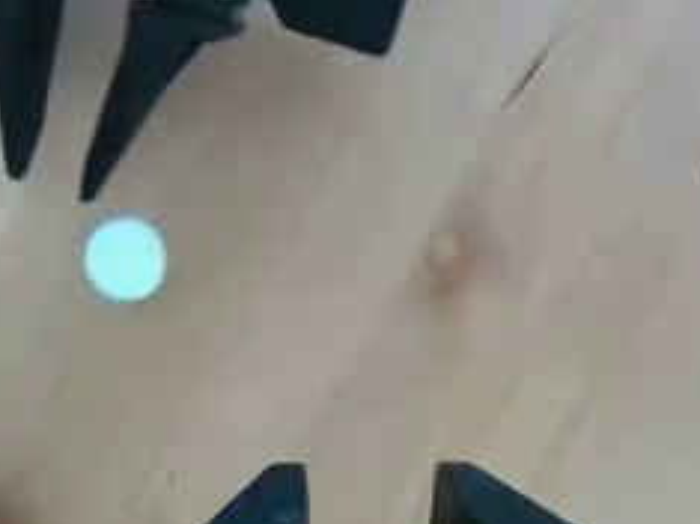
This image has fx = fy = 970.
- the white cap width (real): 3.0 cm
- the white cap depth (from camera): 36.9 cm
